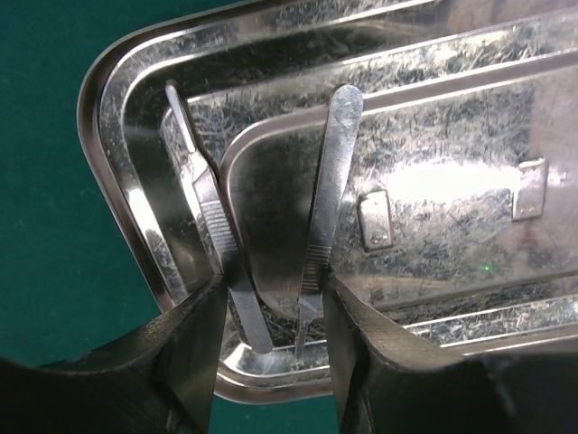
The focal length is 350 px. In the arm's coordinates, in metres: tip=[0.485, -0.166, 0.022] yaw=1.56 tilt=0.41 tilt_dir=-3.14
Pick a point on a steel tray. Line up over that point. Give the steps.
Steel tray: pixel (456, 241)
Spot straight below the gripper: (275, 275)
Error right in the image ≈ 0.074 m
Error up in the image ≈ 0.016 m
Image right, in the arm's axes = (cos(yaw), sin(yaw)) = (cos(1.56), sin(1.56)) = (0.011, 1.000)
Image up, in the arm's axes = (-sin(yaw), cos(yaw)) = (-1.000, 0.011)
Move = error right × image right + error up × image up = 0.074 × (0.011, 1.000) + 0.016 × (-1.000, 0.011) = (-0.015, 0.074) m
Target = tip + move = (0.485, -0.166) + (-0.015, 0.074) = (0.470, -0.092) m
Length of the move = √((-0.015)² + 0.074²) = 0.076 m
Lined up already (within 0.02 m)? 0.076 ≥ 0.02, so no
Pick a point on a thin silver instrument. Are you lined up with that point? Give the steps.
Thin silver instrument: pixel (346, 106)
Spot straight below the gripper: (275, 275)
Error right in the image ≈ 0.024 m
Error up in the image ≈ 0.069 m
Image right, in the arm's axes = (cos(yaw), sin(yaw)) = (cos(1.56), sin(1.56)) = (0.011, 1.000)
Image up, in the arm's axes = (-sin(yaw), cos(yaw)) = (-1.000, 0.011)
Move = error right × image right + error up × image up = 0.024 × (0.011, 1.000) + 0.069 × (-1.000, 0.011) = (-0.069, 0.025) m
Target = tip + move = (0.485, -0.166) + (-0.069, 0.025) = (0.416, -0.141) m
Length of the move = √((-0.069)² + 0.025²) = 0.073 m
Lined up (within 0.02 m)? 0.073 ≥ 0.02, so no
